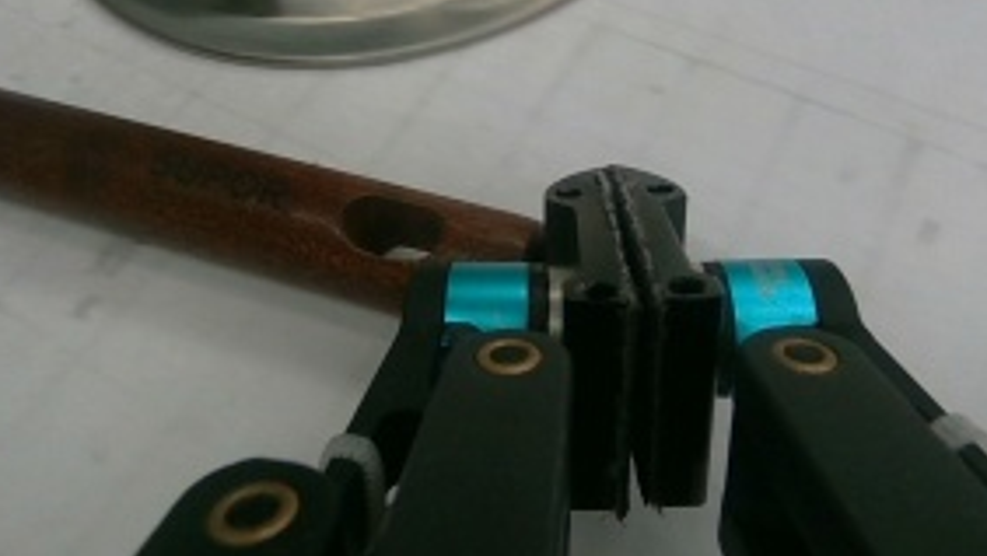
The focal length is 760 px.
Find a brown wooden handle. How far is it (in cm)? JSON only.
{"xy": [302, 222], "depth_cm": 10.0}
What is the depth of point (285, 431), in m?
0.105
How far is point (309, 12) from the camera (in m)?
0.144
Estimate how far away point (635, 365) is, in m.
0.072
